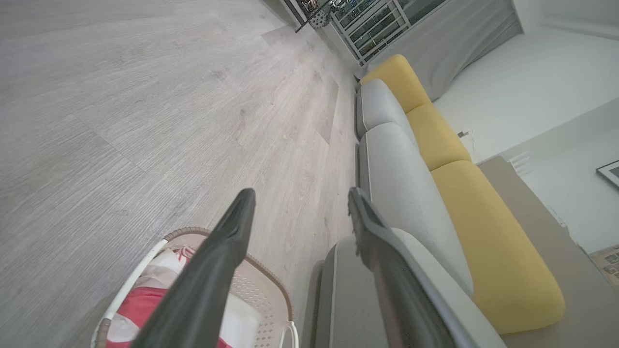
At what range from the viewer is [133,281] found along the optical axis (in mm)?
287

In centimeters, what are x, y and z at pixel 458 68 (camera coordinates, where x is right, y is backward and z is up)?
(215.4, -328.6, 138.2)

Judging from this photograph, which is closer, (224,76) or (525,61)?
(224,76)

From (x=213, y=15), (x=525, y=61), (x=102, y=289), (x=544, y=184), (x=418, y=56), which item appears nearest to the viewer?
(x=102, y=289)

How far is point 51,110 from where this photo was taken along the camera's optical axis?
1.432ft

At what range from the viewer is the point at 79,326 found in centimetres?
33.3

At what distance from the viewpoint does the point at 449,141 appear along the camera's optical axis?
2055 mm

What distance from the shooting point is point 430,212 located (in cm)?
103.3

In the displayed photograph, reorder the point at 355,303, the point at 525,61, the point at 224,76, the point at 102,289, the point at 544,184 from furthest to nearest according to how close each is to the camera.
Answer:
1. the point at 525,61
2. the point at 544,184
3. the point at 224,76
4. the point at 355,303
5. the point at 102,289

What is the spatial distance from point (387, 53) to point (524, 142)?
2143mm

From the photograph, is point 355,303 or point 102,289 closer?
point 102,289

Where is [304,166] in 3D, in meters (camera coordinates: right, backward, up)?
(-0.013, -1.098, -0.002)

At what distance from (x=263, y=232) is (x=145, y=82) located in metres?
0.54

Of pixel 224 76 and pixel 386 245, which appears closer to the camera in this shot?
pixel 386 245

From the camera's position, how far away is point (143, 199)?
49.7 cm

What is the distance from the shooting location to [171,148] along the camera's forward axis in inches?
23.88

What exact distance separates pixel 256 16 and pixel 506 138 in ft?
7.71

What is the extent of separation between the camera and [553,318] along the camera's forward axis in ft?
3.17

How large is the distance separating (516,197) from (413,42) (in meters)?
2.53

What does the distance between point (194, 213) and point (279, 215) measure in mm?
298

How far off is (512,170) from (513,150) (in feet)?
1.01

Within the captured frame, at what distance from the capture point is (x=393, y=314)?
0.06 meters

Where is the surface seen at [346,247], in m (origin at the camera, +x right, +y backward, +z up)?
(0.122, -0.732, -0.253)
